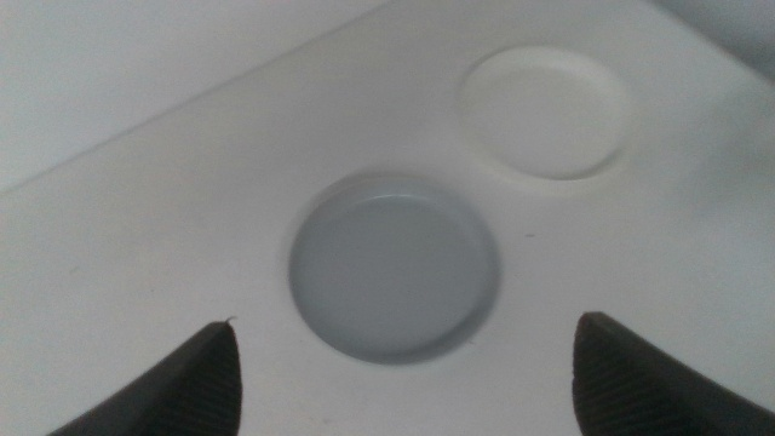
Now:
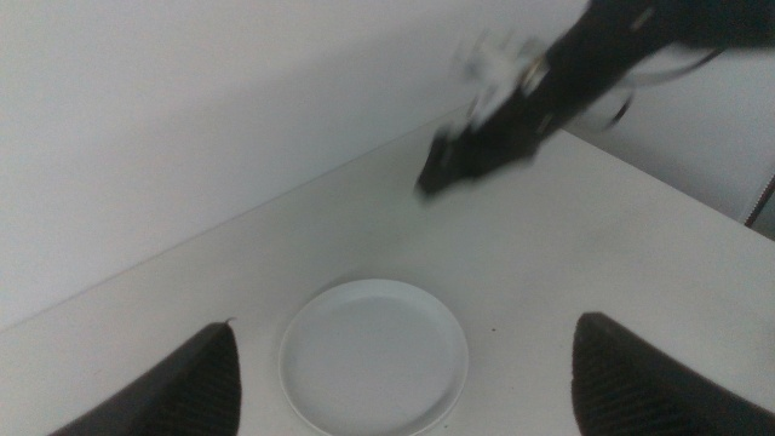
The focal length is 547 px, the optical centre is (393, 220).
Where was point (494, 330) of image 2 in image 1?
[528, 238]
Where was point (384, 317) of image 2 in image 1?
[403, 220]
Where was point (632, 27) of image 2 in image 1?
moved
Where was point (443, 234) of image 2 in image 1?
[471, 122]
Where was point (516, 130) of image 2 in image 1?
moved
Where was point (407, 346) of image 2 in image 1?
[430, 255]
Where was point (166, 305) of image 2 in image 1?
[152, 197]
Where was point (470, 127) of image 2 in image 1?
moved
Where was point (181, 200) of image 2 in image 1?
[161, 71]
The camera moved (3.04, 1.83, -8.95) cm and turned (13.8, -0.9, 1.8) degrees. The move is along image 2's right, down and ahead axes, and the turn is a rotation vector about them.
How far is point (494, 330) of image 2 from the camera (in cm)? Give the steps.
Match in image 1: (528, 238)
Lens distortion: small
Without the rotation = (528, 238) rotated by (-13.8, 0.9, -1.8) degrees = (545, 369)
Parallax in x = 545 - 494 = 51 px
Pixels from centre = 545 - 393 = 152 px
Depth = (focal length * move right - pixels from centre * move ahead) / parallax = (547 * 3.04 - 152 * (-8.95)) / 51 = (1662.88 - (-1360.4)) / 51 = 3023.28 / 51 = 59.3 cm
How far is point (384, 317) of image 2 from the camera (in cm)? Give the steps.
Match in image 1: (403, 220)
Lens distortion: small
Without the rotation = (403, 220) rotated by (-13.8, 0.9, -1.8) degrees = (414, 354)
Parallax in y = 354 - 317 = 37 px
Pixels from centre = 354 - 220 = 134 px
Depth = (focal length * move down - pixels from centre * move ahead) / parallax = (547 * 1.83 - 134 * (-8.95)) / 37 = (1001.01 - (-1199.3)) / 37 = 2200.31 / 37 = 59.5 cm
